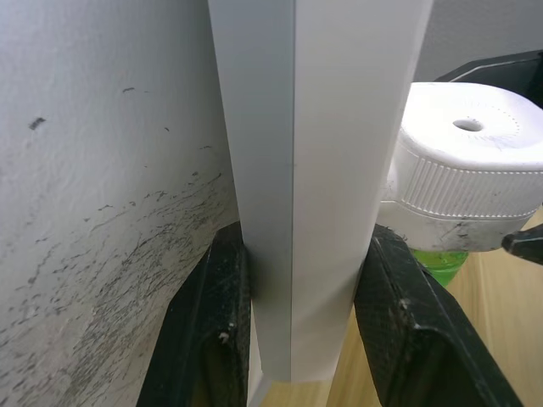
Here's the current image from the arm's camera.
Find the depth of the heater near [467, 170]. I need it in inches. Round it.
Looks like 3 inches.

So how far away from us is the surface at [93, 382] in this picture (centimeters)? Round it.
That's 9 centimeters.

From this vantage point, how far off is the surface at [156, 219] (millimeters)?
Maybe 91 millimeters.

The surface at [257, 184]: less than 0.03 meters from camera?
no

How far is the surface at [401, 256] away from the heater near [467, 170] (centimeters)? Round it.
I get 3 centimeters.

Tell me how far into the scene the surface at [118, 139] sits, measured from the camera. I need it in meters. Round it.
I'd say 0.07 meters.

